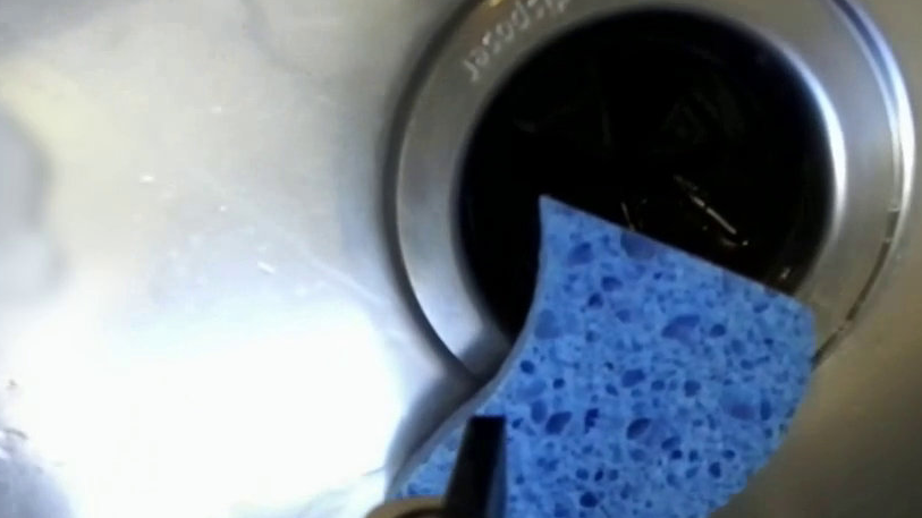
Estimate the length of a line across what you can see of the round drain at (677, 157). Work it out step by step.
Actual size ≈ 8.5 cm
Edge pixels: (459, 192), (824, 134)
Size in the image = sqrt((824 - 459)^2 + (192 - 134)^2) = 370 px
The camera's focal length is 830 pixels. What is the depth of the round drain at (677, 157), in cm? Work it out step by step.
Depth = focal length * actual size / size in the image = 830 * 8.5 / 370 = 19.1 cm
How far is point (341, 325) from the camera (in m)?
0.19
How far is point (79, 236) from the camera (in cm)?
17.6
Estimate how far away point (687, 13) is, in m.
0.17
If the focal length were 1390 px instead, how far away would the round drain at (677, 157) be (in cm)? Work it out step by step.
Depth = focal length * actual size / size in the image = 1390 * 8.5 / 370 = 31.9 cm
